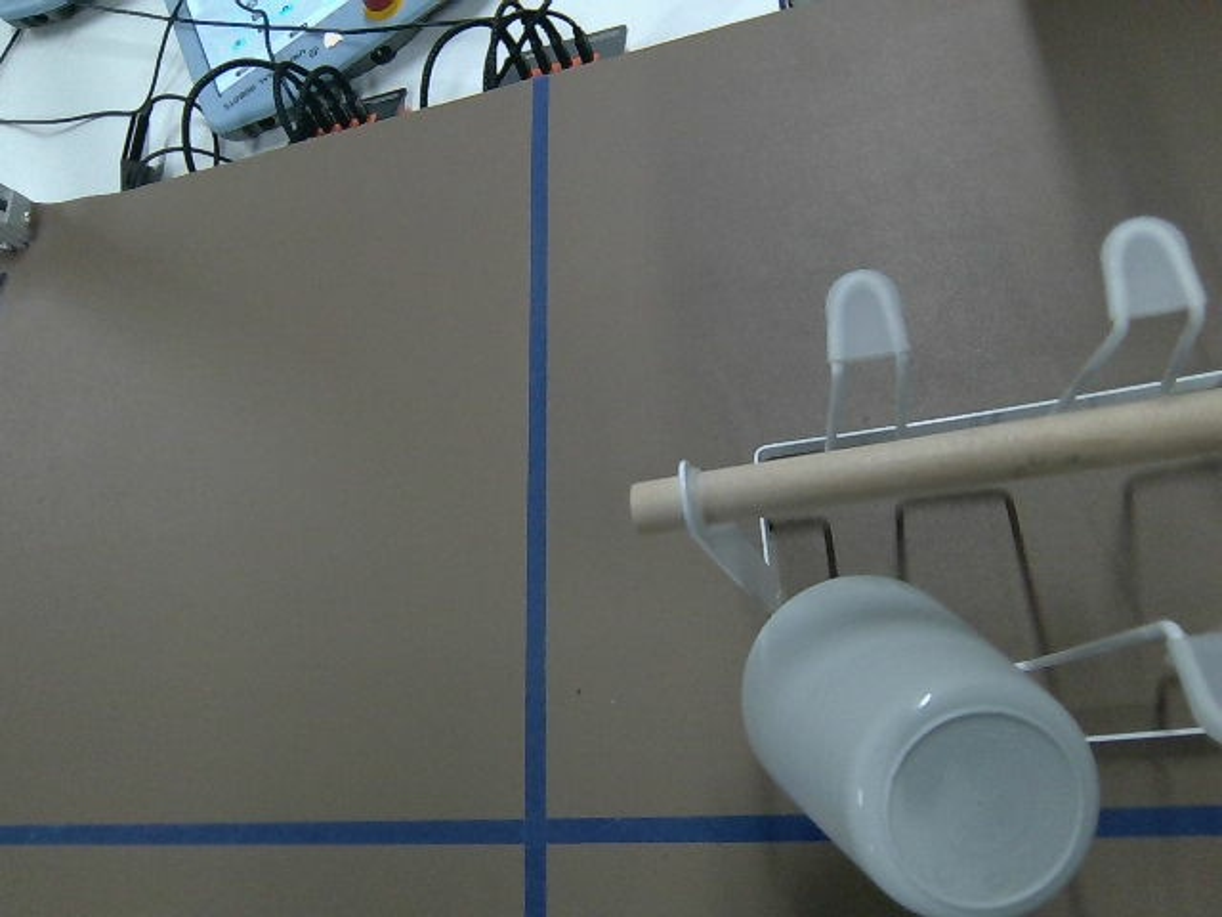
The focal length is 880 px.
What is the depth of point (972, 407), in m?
0.369
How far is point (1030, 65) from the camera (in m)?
0.411
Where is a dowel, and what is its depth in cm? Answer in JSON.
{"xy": [1169, 428], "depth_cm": 18.7}
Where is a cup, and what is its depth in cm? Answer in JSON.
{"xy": [930, 759], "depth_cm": 19.2}
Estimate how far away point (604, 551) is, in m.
0.405
